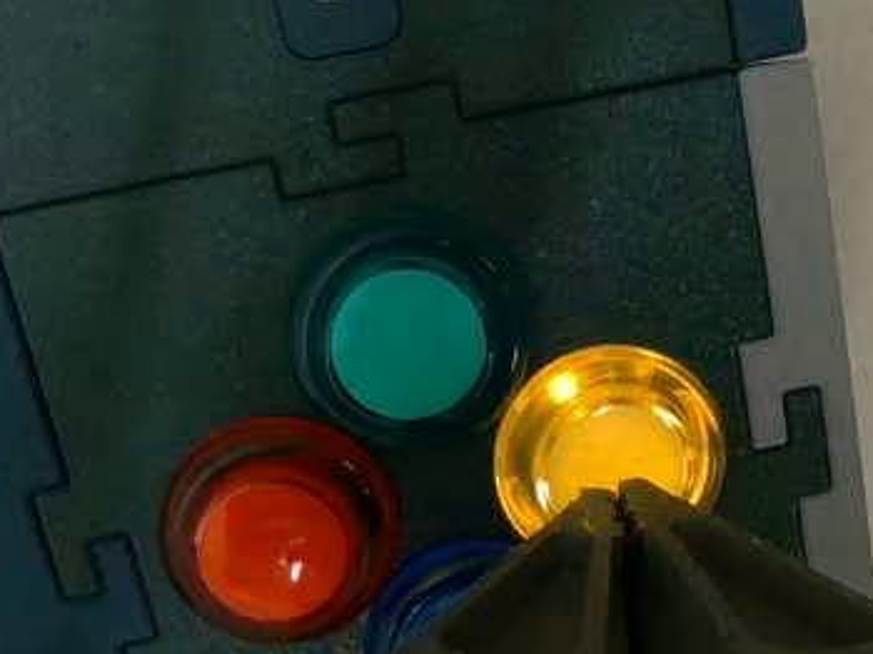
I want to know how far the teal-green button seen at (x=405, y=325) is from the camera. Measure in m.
Approx. 0.139 m.
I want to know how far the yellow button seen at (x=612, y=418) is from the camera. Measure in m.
Approx. 0.145 m.
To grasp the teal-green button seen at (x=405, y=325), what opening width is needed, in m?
Approx. 0.020 m.
